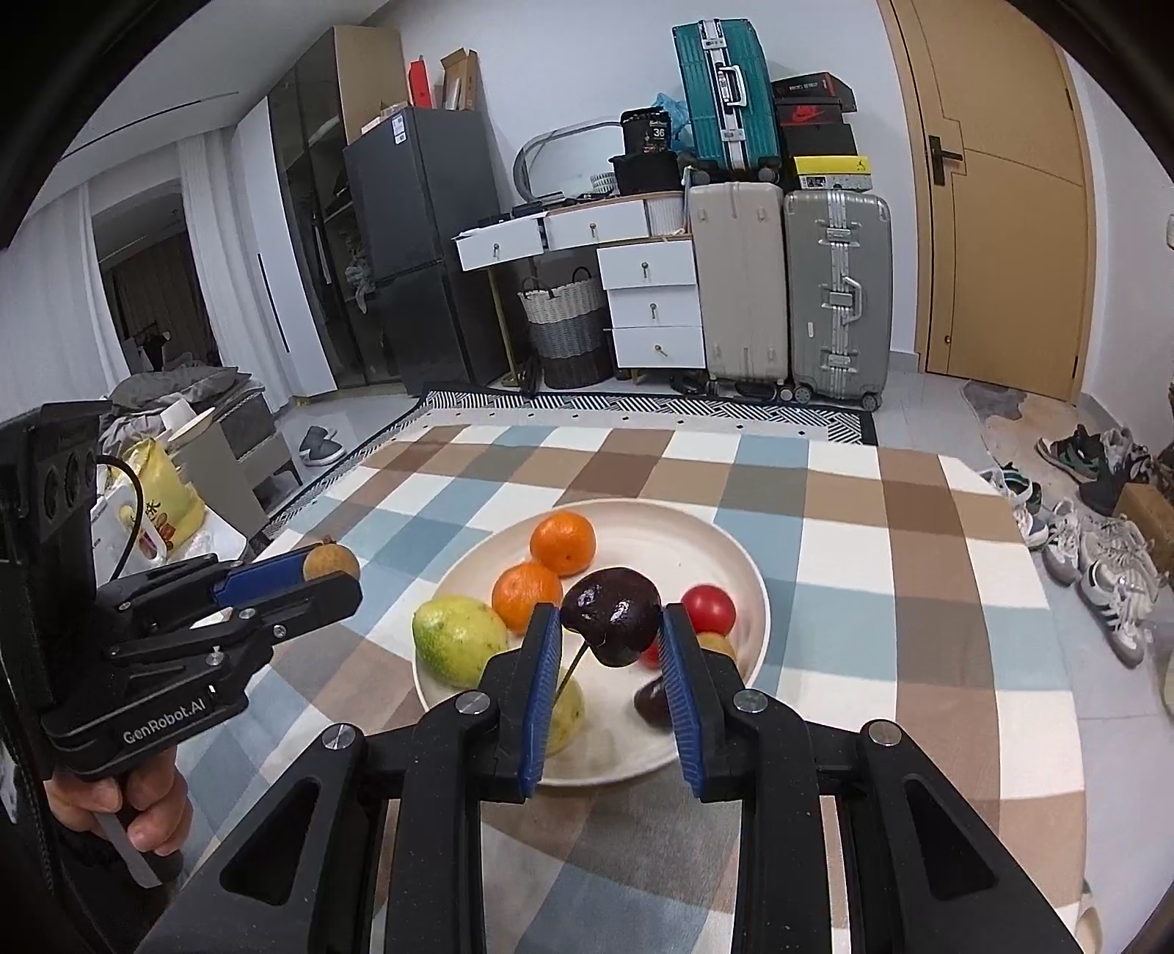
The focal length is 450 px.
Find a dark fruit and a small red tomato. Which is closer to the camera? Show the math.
Dark fruit: at (613, 607), depth ~ 11.3 cm
Small red tomato: at (711, 610), depth ~ 21.6 cm
Comparison: 11.3 < 21.6
Answer: dark fruit
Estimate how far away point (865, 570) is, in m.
0.252
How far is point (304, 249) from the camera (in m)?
1.895
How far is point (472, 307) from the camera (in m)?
1.779
